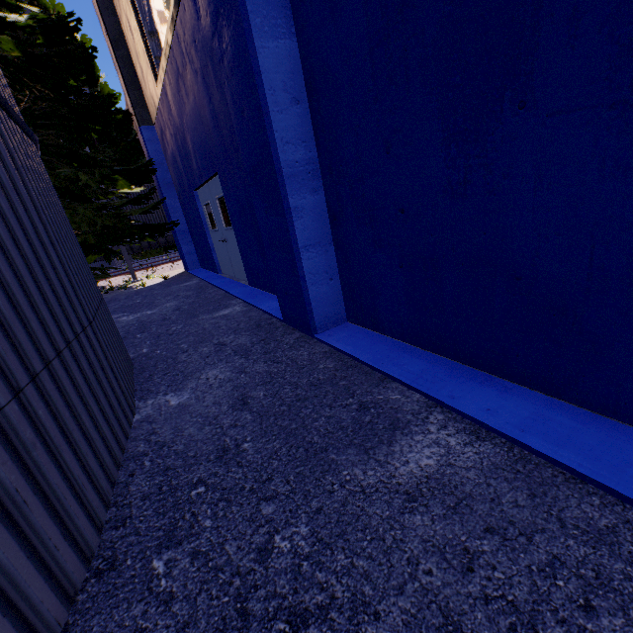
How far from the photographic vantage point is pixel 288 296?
4172 mm

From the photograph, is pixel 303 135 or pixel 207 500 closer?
pixel 207 500

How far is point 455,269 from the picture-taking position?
2.41 meters

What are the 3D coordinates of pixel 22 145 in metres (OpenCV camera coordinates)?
(-2.55, -1.48, 2.74)

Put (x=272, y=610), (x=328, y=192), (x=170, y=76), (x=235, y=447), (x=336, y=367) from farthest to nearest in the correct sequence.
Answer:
(x=170, y=76) > (x=328, y=192) > (x=336, y=367) > (x=235, y=447) > (x=272, y=610)

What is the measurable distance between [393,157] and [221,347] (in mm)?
3064

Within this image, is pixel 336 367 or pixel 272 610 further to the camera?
pixel 336 367

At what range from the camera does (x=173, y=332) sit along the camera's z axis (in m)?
5.31

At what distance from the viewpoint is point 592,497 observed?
4.94 feet

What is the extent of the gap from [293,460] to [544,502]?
1380mm

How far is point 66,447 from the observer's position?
1802 millimetres

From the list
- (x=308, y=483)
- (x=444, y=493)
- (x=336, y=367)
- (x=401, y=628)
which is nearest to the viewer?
(x=401, y=628)

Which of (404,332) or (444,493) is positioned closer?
(444,493)

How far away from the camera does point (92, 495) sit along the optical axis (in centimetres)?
190

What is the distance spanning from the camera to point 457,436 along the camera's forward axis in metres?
2.01

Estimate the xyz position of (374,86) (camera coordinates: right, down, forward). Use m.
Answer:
(0.45, -1.81, 2.48)

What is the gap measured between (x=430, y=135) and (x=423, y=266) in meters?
0.97

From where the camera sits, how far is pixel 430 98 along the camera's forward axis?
2.12 meters

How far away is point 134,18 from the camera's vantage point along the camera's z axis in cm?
827

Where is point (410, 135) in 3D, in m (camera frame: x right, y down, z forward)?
(0.70, -1.35, 2.35)

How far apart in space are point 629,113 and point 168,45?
831 centimetres

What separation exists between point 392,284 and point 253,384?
1.69m

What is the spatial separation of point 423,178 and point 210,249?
339 inches
